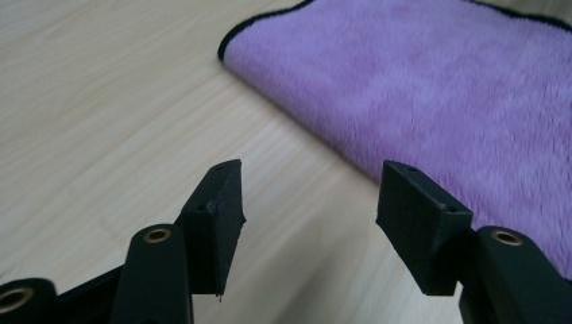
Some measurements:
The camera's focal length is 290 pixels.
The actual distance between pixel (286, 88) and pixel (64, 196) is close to 0.129 metres.
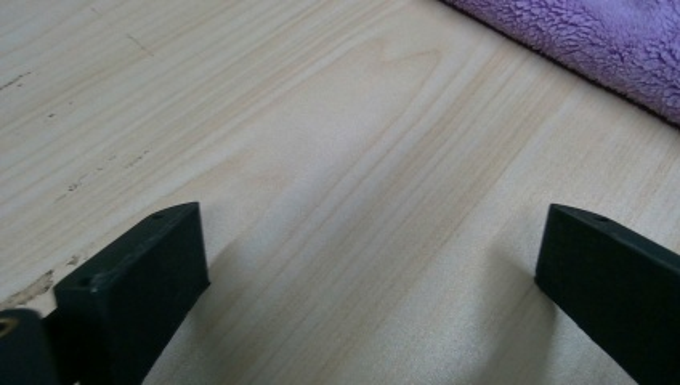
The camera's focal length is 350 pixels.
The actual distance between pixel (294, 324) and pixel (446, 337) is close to 0.041 metres.
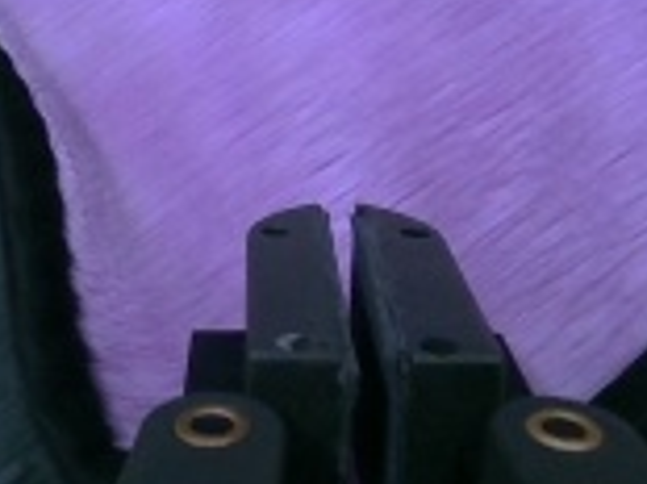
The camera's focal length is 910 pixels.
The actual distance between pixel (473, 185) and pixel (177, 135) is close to 0.054 metres.
